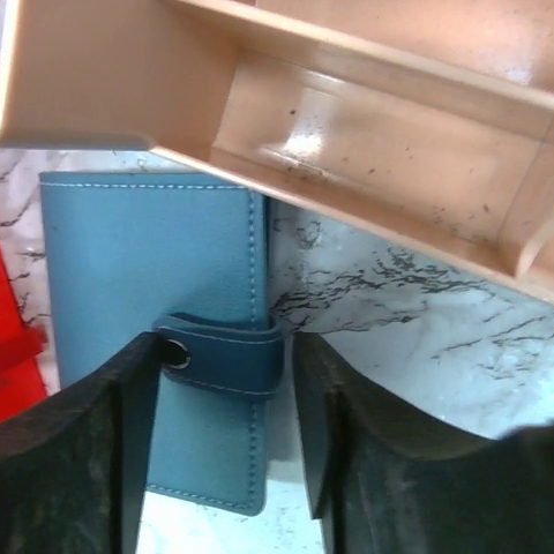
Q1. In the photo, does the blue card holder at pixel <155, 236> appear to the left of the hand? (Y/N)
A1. Y

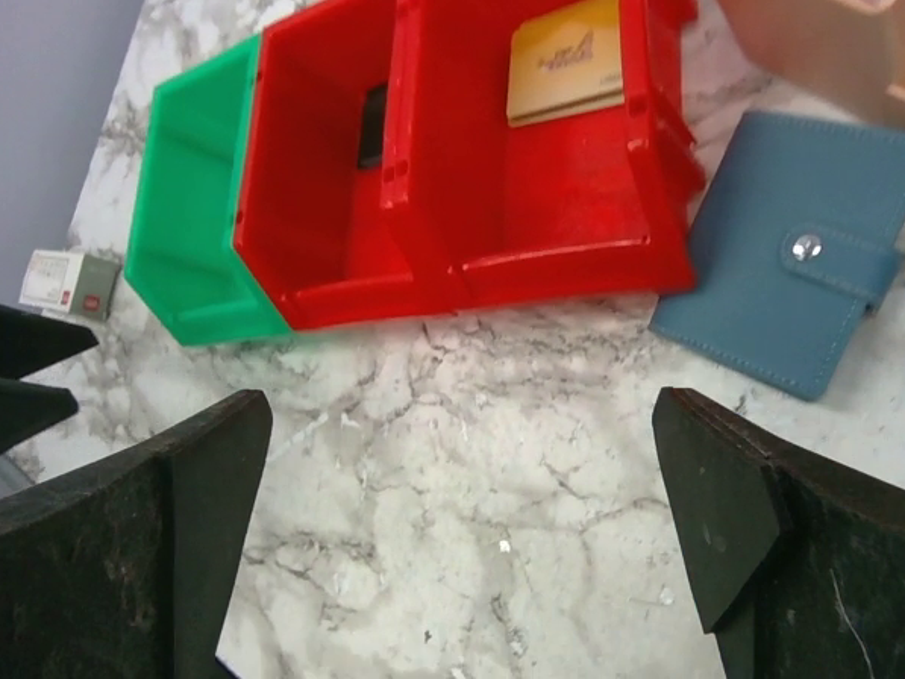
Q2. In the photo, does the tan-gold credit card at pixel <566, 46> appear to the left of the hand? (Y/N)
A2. N

